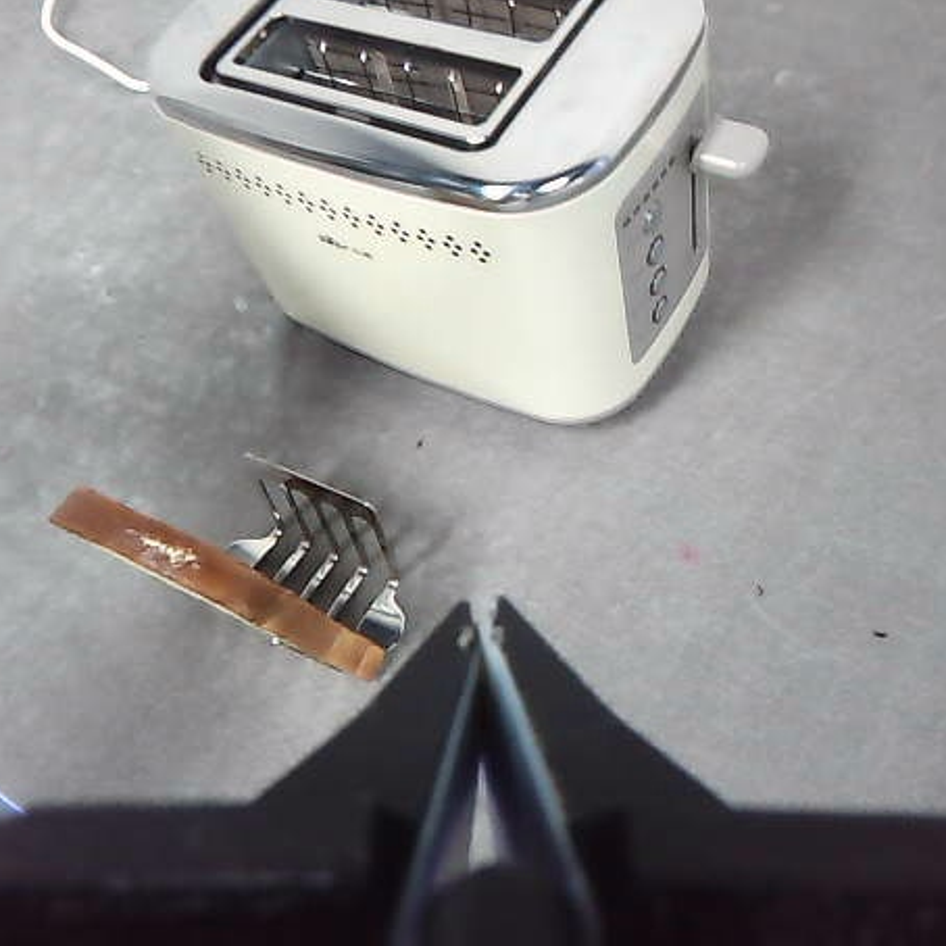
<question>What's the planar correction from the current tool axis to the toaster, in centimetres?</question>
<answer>Left 1.1 centimeters, then up 4.6 centimeters</answer>
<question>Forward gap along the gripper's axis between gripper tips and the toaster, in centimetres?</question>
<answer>Around 27.7 centimeters</answer>
